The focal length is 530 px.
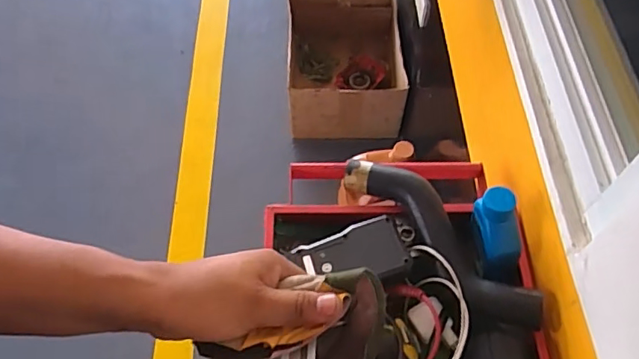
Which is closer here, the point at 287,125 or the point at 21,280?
the point at 21,280

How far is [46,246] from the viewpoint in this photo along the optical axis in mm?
359

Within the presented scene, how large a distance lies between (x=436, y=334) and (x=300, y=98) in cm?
96.2

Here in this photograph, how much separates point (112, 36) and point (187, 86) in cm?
43.9

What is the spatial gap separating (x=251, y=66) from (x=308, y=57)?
20.7 cm

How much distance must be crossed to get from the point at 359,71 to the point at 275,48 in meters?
0.319

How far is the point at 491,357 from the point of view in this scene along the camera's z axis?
2.036 feet

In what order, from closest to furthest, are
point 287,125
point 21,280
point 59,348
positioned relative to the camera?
point 21,280 → point 59,348 → point 287,125

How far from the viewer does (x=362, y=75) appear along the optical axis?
1.739 meters

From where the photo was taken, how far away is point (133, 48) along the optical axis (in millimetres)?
2032

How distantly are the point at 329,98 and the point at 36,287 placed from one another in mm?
1227

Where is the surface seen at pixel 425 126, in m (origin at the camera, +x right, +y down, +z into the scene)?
(0.323, -0.162, 1.621)

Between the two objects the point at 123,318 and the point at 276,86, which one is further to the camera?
the point at 276,86

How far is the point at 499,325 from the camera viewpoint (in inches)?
25.31

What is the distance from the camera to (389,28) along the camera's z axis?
180.6 cm

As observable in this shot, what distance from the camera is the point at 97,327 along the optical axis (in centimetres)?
36.7

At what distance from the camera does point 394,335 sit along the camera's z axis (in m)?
0.631

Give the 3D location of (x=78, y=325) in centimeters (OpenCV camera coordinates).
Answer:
(-16.5, 10.0, 36.3)

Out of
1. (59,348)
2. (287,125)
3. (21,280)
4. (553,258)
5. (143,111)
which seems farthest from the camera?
(143,111)

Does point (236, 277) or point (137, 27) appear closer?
point (236, 277)

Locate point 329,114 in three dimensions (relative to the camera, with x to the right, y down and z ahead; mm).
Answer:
(30, -192, 1561)

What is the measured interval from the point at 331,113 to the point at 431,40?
1.134 ft

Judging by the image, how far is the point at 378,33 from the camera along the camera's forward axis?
183.7cm
